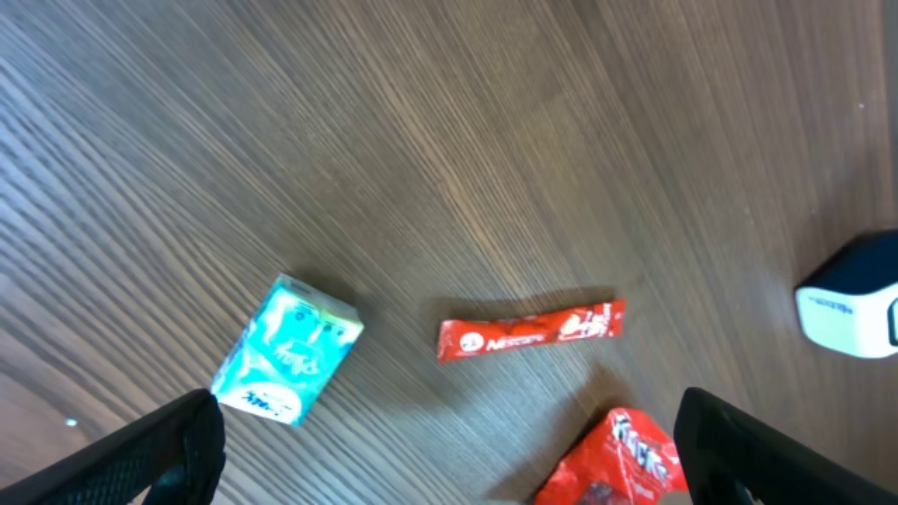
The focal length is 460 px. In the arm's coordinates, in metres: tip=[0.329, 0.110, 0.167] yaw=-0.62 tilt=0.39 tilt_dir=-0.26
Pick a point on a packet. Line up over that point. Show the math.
Packet: at (303, 328)
Going straight down, the gripper lands at: (333, 217)
Offset right in the image ≈ -0.022 m
Offset up in the image ≈ -0.051 m
Image right, in the arm's axes = (cos(yaw), sin(yaw)) = (cos(-0.62), sin(-0.62)) = (0.814, -0.581)
Image up, in the arm's axes = (-sin(yaw), cos(yaw)) = (0.581, 0.814)
Move = offset right × image right + offset up × image up = -0.022 × (0.814, -0.581) + (-0.051) × (0.581, 0.814) = (-0.048, -0.029) m
New position = tip + move = (0.329, 0.110) + (-0.048, -0.029) = (0.281, 0.081) m
Distance to move = √((-0.048)² + (-0.029)²) = 0.056 m
Lined up already (within 0.02 m)? 0.056 ≥ 0.02, so no
